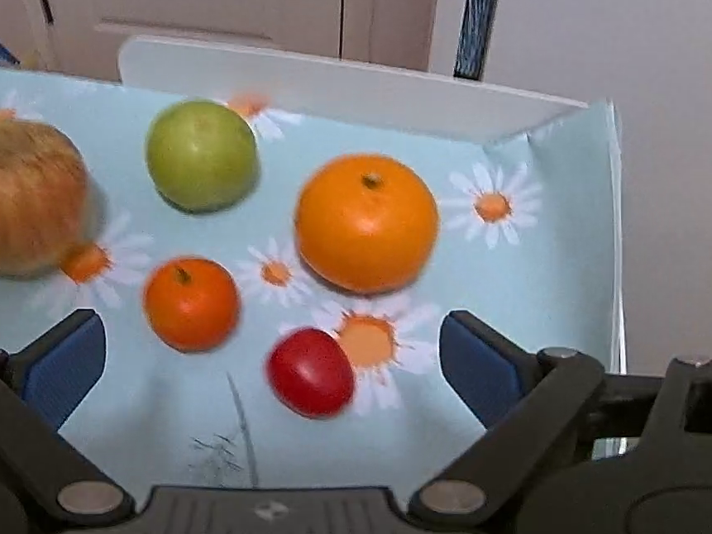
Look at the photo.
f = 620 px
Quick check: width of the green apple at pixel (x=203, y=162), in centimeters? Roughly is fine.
About 5 centimeters.

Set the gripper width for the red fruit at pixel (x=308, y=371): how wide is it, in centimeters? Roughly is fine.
3 centimeters, roughly.

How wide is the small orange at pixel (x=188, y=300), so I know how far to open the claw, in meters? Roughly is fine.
About 0.04 meters.

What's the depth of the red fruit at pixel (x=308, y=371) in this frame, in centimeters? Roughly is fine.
Approximately 21 centimeters.

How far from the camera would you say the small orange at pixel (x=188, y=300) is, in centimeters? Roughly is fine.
23 centimeters or so.

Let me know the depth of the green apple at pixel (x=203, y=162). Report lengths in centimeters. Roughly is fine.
Its depth is about 27 centimeters.

